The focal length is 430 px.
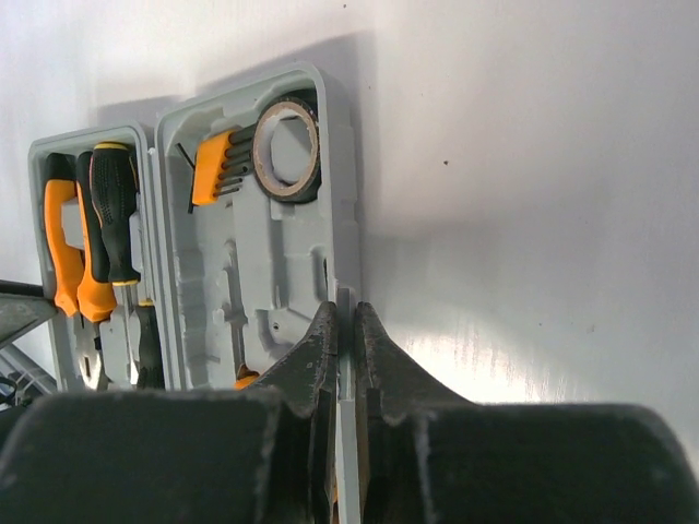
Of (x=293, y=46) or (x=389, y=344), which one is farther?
(x=293, y=46)

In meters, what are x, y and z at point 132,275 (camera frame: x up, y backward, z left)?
(-0.008, -0.257, 0.133)

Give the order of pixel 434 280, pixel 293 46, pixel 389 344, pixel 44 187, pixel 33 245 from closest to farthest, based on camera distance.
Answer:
1. pixel 389 344
2. pixel 434 280
3. pixel 293 46
4. pixel 44 187
5. pixel 33 245

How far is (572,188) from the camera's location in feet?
0.423

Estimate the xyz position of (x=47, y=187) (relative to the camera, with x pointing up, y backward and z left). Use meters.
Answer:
(0.050, -0.284, 0.205)

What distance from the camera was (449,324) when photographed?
0.524 ft

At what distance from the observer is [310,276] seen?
18.6 centimetres

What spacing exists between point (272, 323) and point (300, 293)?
0.026 meters

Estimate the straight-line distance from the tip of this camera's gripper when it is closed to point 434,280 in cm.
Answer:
3.6

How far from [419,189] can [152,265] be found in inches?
6.40

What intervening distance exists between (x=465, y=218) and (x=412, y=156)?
0.032 meters

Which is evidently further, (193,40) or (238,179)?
(193,40)

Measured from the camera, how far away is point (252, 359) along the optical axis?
0.695ft

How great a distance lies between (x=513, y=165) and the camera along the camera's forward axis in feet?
0.455

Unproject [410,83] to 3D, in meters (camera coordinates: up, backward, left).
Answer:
(0.066, -0.158, -0.021)

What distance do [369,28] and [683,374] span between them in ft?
0.514

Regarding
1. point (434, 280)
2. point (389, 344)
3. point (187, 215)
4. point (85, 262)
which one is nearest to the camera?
point (389, 344)

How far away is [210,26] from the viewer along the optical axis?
0.225 metres

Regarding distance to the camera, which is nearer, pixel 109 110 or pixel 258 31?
pixel 258 31

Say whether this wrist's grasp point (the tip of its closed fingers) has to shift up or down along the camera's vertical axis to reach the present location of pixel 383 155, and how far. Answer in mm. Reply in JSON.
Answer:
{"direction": "up", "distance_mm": 59}

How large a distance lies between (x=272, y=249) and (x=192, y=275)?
0.064m

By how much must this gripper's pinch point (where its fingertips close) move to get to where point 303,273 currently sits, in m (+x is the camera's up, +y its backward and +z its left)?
(0.012, -0.040, 0.020)

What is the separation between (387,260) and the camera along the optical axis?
0.568 feet

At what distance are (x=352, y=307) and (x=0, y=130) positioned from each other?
0.527 m

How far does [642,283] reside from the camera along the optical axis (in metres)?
0.121

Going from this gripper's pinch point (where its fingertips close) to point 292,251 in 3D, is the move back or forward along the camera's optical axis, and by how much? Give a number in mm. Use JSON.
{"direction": "forward", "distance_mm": 42}

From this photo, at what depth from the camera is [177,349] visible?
23.1cm
